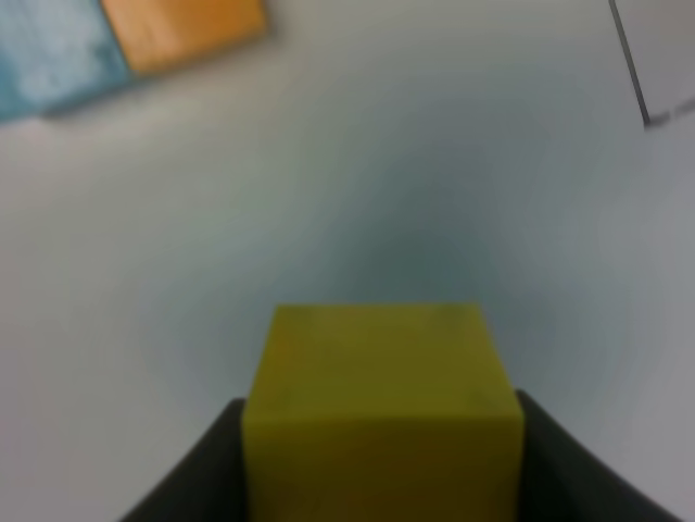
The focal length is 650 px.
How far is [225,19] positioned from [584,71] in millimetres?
135

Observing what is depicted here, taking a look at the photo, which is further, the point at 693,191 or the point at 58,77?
the point at 693,191

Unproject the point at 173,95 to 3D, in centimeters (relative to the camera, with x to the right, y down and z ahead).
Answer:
(-5.7, -5.6, 21.8)

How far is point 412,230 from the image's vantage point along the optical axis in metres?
0.244

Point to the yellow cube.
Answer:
(381, 419)

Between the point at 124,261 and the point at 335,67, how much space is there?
0.099 m

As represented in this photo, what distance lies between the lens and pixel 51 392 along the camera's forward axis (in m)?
0.234

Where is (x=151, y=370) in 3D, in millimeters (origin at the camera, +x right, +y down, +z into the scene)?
(-70, 38, 239)

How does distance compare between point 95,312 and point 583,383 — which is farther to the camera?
point 583,383

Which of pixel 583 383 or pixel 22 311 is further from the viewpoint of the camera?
pixel 583 383

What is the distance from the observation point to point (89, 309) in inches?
9.05

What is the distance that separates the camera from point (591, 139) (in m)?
0.249

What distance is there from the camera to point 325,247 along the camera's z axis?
240 mm

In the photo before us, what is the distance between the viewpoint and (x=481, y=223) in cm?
24.9

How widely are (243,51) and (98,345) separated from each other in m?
0.114

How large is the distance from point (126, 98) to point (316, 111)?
0.206 feet

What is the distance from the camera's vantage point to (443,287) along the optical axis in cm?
25.1

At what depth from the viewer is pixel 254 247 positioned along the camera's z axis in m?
0.235
